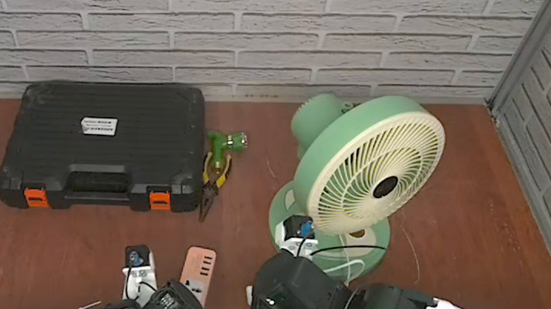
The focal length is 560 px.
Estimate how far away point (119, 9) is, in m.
1.090
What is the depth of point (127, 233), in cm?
100.8
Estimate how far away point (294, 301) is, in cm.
57.0
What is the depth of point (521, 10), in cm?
109.0
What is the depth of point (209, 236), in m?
1.014
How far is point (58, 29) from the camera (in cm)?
113.2
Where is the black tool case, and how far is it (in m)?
(65, 145), 1.053 m
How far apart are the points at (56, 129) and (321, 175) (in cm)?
55.2
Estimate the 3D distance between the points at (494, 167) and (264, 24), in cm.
54.1
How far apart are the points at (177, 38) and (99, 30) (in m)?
0.158
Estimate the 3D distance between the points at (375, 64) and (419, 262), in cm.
44.1
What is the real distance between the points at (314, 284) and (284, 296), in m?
0.032
